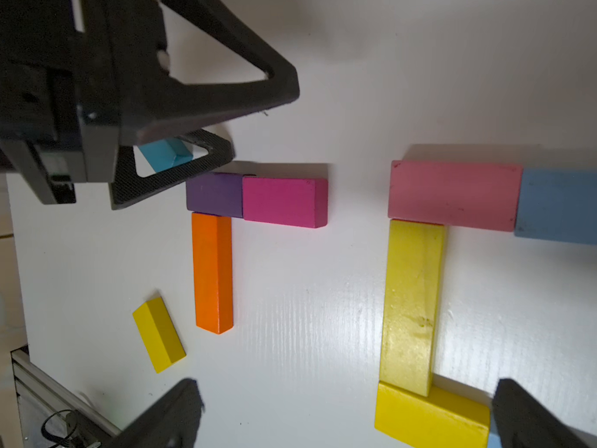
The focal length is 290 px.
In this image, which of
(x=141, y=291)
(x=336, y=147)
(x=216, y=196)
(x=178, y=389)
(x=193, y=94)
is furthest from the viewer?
(x=141, y=291)

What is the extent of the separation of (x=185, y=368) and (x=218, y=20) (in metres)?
0.260

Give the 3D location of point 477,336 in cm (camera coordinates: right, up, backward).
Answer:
(9.5, -5.6, -14.1)

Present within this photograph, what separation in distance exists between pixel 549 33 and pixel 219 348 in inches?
11.12

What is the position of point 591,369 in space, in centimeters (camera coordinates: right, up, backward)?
(13.5, -6.3, -11.5)

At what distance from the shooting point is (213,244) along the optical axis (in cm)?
22.9

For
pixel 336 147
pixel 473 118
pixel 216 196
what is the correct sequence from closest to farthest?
pixel 473 118 → pixel 336 147 → pixel 216 196

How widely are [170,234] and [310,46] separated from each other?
0.185 meters

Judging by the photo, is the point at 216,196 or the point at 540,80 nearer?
the point at 540,80

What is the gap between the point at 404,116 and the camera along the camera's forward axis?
154 mm

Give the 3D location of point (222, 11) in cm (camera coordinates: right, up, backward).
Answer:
(-3.1, 8.3, -13.2)

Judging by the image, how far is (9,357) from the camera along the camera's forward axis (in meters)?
0.569

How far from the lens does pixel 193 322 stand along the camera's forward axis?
0.268 m

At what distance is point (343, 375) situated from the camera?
18.7 centimetres

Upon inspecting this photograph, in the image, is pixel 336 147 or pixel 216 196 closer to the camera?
pixel 336 147

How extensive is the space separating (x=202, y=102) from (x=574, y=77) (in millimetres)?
155

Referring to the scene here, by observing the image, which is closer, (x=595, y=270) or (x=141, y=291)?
(x=595, y=270)

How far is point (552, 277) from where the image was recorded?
0.121m

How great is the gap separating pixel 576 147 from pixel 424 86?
7.4 centimetres

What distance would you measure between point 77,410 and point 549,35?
0.589 meters

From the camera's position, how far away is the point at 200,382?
0.888 feet

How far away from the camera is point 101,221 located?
0.333 m

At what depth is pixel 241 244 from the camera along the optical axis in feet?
0.751
